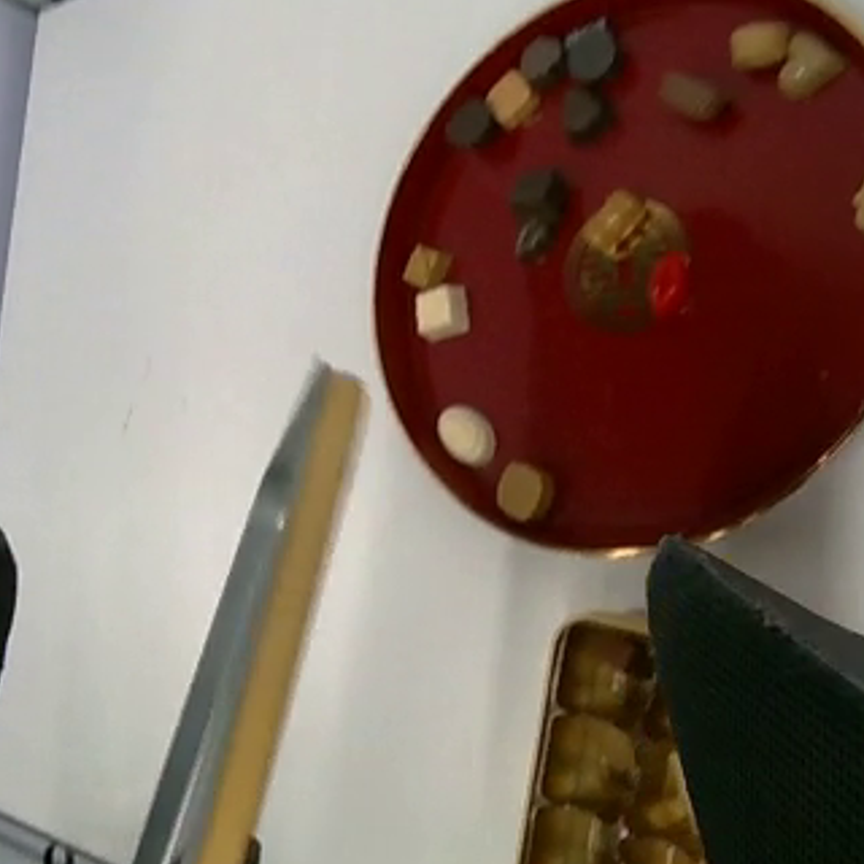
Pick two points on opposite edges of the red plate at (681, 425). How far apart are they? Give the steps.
Physical size ≈ 29.3 cm
Edge pixels: (484, 514), (822, 6)
Size in pixels = √((822 − 484)² + (514 − 6)²) = 610 px
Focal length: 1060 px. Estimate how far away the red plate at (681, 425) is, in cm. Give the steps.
Distance from the camera = focal length × physical size / size in pixels = 1060 × 29.3 / 610 = 50.9 cm
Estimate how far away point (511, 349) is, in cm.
58.9
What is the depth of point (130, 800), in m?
0.75
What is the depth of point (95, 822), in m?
0.77
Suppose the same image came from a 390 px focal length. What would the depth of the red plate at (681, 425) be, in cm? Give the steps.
Distance from the camera = focal length × physical size / size in pixels = 390 × 29.3 / 610 = 18.7 cm
